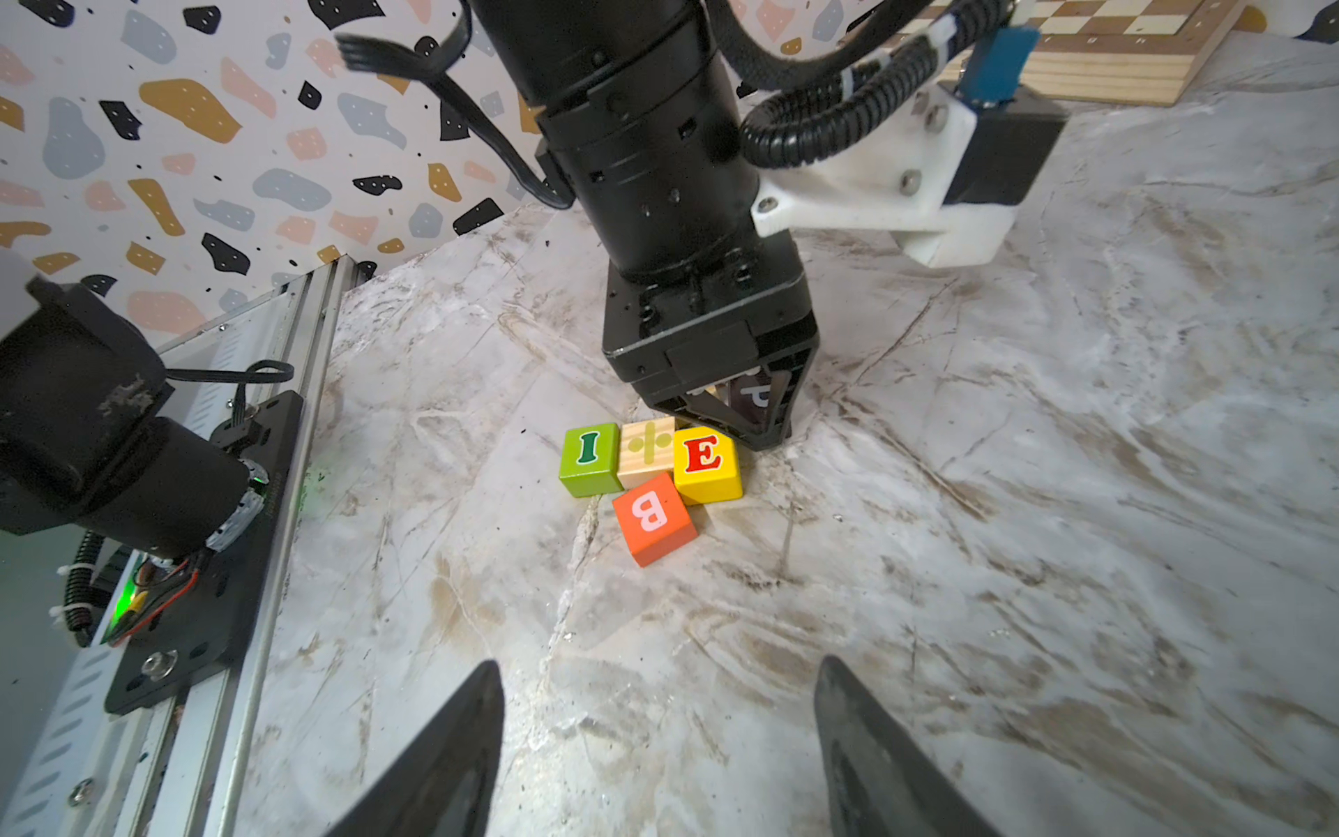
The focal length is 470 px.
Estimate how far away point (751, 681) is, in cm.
17.5
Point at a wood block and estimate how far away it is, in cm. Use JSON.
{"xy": [708, 480], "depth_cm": 20.8}
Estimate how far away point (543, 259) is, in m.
0.40
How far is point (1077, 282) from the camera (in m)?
0.24
